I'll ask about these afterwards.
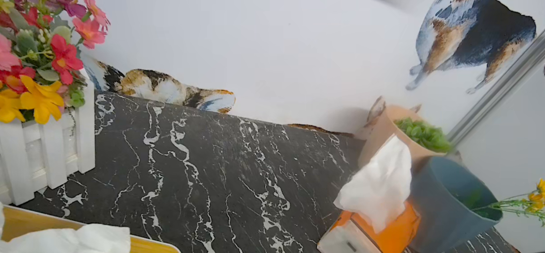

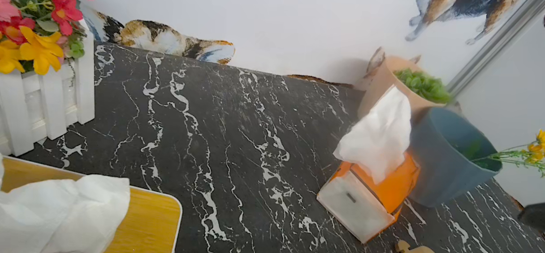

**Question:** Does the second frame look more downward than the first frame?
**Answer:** yes

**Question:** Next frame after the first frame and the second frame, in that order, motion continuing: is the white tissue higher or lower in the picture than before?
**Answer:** higher

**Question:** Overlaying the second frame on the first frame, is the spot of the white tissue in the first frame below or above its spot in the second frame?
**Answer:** below

